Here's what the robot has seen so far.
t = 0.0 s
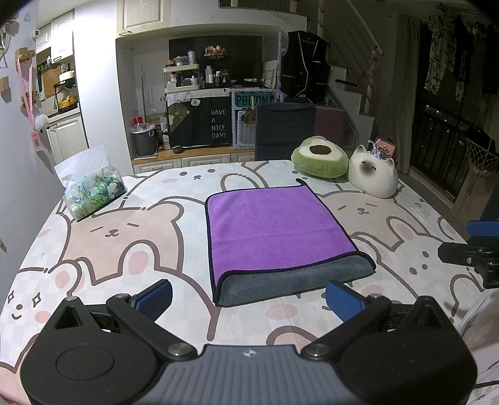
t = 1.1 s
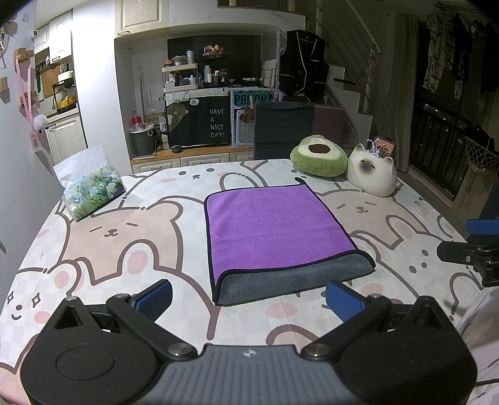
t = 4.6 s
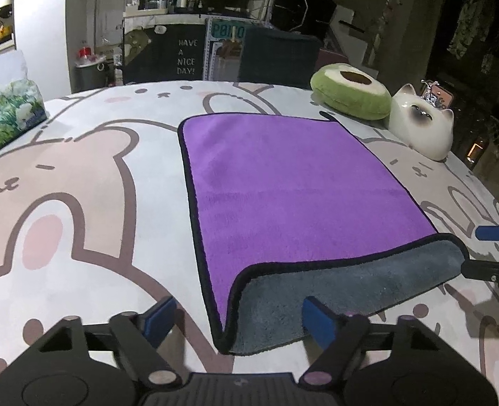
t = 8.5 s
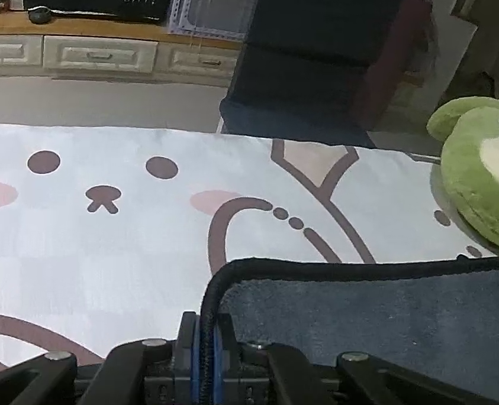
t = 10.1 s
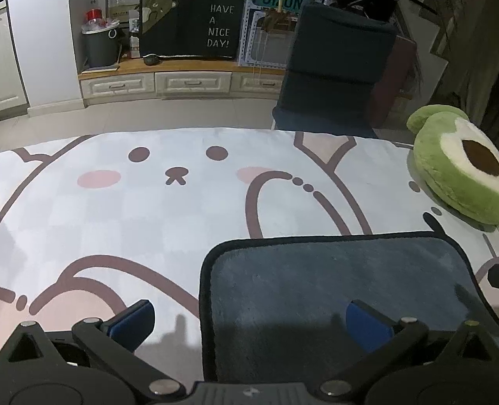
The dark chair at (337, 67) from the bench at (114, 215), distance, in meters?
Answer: about 0.942 m
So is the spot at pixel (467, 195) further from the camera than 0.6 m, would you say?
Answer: no
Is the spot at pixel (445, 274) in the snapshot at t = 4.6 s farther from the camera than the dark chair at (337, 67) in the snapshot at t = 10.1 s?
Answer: no
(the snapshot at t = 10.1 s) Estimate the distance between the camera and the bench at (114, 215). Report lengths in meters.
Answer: about 0.253 m
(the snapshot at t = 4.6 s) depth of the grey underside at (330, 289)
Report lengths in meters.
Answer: about 0.176 m
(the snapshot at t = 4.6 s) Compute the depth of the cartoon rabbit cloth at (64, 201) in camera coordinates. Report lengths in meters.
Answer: about 0.219 m
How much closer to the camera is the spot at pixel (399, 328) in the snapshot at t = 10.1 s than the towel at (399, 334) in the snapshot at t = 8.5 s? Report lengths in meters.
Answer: 0.113 m
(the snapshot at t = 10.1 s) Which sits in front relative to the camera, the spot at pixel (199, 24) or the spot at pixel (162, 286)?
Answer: the spot at pixel (162, 286)
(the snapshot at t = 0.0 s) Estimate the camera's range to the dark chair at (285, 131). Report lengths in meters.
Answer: about 1.322 m
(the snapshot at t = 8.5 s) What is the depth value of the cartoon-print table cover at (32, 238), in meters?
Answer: about 0.248 m
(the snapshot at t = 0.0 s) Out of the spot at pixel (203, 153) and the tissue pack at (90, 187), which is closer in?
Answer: the tissue pack at (90, 187)
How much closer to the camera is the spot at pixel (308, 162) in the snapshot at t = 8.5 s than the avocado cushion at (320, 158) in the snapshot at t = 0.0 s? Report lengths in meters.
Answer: 0.245 m
